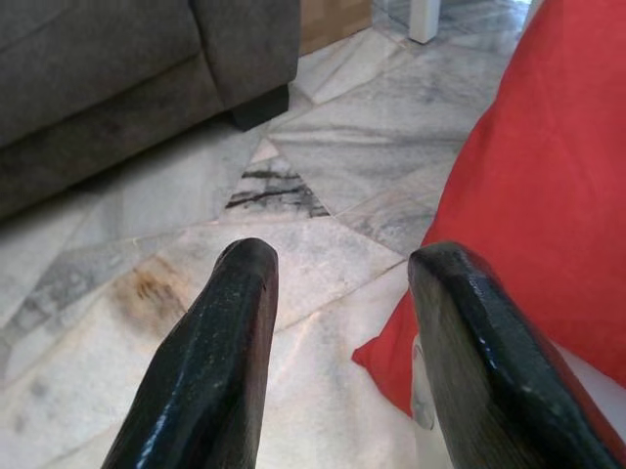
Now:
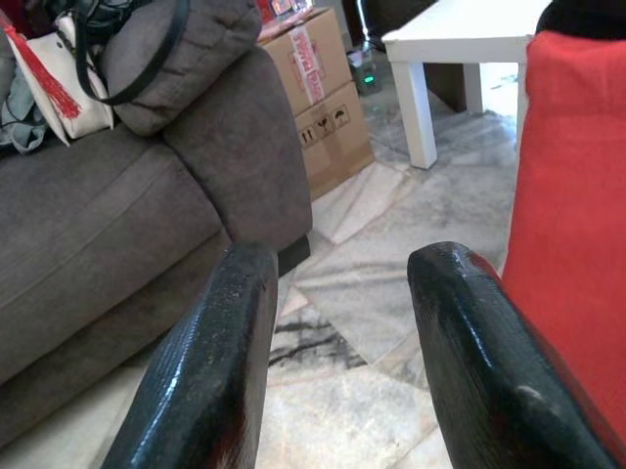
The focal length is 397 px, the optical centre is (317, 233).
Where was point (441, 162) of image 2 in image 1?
[439, 39]
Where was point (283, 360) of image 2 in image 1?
[247, 202]
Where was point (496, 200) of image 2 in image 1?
[484, 86]
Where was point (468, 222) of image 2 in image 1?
[452, 101]
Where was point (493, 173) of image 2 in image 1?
[488, 59]
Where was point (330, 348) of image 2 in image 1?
[295, 197]
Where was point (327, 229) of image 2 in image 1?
[309, 87]
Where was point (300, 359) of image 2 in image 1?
[265, 203]
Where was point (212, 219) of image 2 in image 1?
[192, 35]
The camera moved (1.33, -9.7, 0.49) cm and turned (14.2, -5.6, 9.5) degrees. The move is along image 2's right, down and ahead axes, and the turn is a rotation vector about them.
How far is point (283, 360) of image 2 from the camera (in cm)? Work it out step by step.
In image 1: (247, 202)
Lens distortion: small
Without the rotation = (247, 202) rotated by (-14.2, 5.6, -9.5) degrees = (290, 309)
Parallax in y = 309 - 360 = -51 px
Pixels from centre = 309 - 233 = 76 px
Depth = (focal length * move down - pixels from centre * move ahead) / parallax = (397 * (-9.7) - 76 * 0.49) / (-51) = (-3850.9 - 37.24) / (-51) = -3888.14 / (-51) = 76.2 cm
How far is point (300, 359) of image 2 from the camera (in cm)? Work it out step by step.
In image 1: (265, 203)
Lens distortion: small
Without the rotation = (265, 203) rotated by (-14.2, 5.6, -9.5) degrees = (308, 307)
Parallax in y = 307 - 359 = -52 px
Pixels from centre = 307 - 233 = 74 px
Depth = (focal length * move down - pixels from centre * move ahead) / parallax = (397 * (-9.7) - 74 * 0.49) / (-52) = (-3850.9 - 36.26) / (-52) = -3887.16 / (-52) = 74.8 cm
